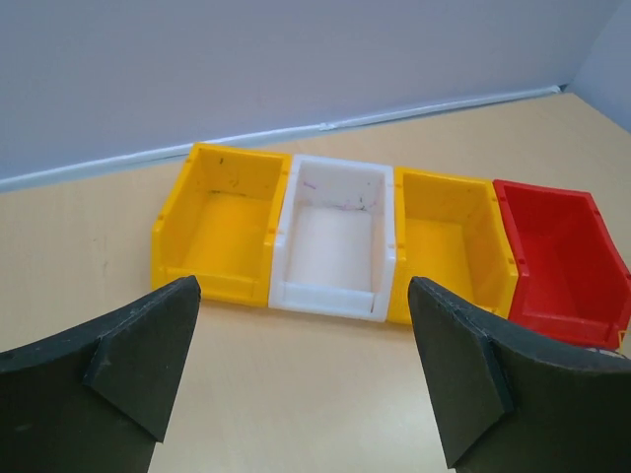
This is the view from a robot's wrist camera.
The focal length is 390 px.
The horizontal direction the white bin near (336,241) must move in the image to reach the yellow bin near (213,234) is left.
Side of the gripper the red bin near (573,291) is on (as seen in the image): right
